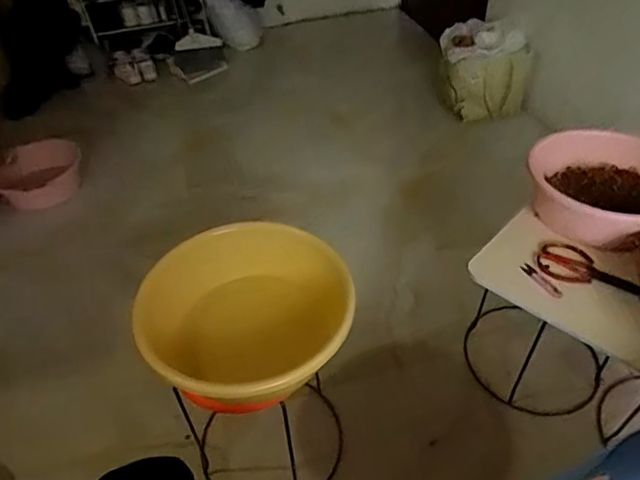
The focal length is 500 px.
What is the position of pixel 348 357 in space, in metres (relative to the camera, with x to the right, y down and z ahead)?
(0.079, 0.327, 1.396)

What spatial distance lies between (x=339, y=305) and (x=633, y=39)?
4.873 ft

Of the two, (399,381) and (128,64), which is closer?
(399,381)

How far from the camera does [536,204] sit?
3.674ft

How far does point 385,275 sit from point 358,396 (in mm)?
439

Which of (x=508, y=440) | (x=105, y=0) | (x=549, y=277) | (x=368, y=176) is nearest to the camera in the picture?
(x=549, y=277)

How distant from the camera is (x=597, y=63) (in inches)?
69.21

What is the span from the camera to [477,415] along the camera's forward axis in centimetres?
121.5

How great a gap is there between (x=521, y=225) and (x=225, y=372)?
673 millimetres

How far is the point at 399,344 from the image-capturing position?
1388 mm

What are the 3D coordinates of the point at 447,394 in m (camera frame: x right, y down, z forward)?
(0.321, 0.389, 1.266)

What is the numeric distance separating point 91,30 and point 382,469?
7.443ft

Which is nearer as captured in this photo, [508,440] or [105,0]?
[508,440]

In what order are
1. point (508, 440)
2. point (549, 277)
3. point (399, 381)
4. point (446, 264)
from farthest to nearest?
1. point (446, 264)
2. point (399, 381)
3. point (508, 440)
4. point (549, 277)

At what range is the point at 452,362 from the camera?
4.262 feet

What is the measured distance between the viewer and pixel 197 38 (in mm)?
2203

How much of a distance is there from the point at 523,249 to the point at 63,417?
1370 mm

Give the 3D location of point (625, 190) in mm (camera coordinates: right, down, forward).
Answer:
(639, -103, 1063)

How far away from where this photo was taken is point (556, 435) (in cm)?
112.3

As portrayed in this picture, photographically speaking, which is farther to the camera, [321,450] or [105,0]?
[105,0]

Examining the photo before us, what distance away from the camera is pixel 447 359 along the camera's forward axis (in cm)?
130.6

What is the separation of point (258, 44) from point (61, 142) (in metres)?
0.966

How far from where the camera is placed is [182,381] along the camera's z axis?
2.469 feet
